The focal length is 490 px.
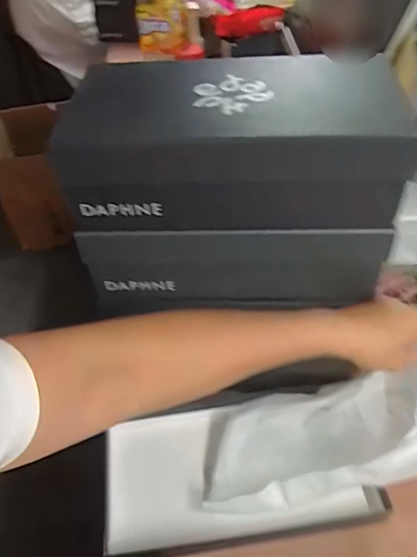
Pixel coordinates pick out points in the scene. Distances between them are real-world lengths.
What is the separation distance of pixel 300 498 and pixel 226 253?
276 mm

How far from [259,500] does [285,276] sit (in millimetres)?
242

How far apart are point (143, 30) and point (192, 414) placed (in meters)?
0.842

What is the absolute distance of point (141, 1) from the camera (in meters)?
1.058

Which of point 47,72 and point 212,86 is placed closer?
point 212,86

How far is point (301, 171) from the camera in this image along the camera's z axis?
0.403m

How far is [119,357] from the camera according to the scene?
1.173 ft

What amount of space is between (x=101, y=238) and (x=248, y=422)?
0.274m

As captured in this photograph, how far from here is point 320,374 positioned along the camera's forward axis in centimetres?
59.7

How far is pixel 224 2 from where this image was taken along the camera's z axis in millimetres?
1216

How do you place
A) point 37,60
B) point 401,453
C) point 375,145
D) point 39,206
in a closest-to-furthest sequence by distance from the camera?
point 375,145 → point 401,453 → point 39,206 → point 37,60

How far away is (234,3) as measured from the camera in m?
1.269

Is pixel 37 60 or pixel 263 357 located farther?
pixel 37 60

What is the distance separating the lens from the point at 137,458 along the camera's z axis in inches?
21.26

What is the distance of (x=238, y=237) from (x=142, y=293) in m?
0.129

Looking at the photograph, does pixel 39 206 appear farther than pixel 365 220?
Yes

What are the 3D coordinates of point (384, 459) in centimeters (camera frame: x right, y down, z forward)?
(17.4, 17.9, 48.1)

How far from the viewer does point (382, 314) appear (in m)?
0.449

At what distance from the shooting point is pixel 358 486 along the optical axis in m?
0.514

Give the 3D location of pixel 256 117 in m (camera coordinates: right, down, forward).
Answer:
(0.040, -0.135, 0.410)

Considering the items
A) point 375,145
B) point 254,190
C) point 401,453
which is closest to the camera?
point 375,145

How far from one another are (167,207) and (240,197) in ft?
0.222

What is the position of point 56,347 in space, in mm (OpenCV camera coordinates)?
(-107, 49, 340)
